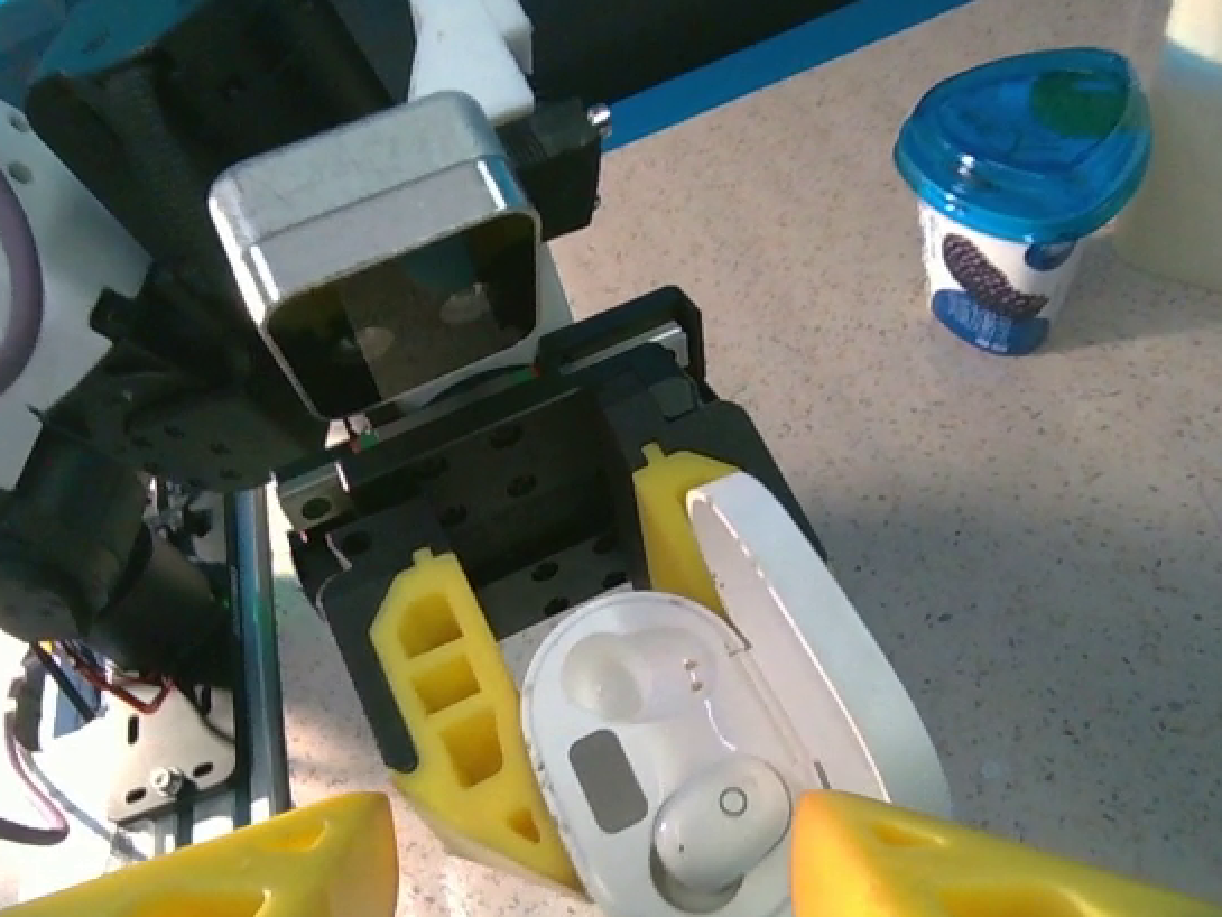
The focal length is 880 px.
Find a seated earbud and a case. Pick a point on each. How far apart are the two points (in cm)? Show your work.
Seated earbud: pixel (723, 828), depth: about 12.9 cm
Case: pixel (622, 738), depth: about 14.2 cm
Offset in the image plane: about 1.7 cm
Depth offset = 14.2 - 12.9 = 1.3 cm
Distance = sqrt(offset in the image plane^2 + depth offset^2) = sqrt(1.7^2 + 1.3^2) = 2.1 cm
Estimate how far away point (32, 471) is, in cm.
33.4
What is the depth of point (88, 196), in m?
0.24
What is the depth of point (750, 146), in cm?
56.2
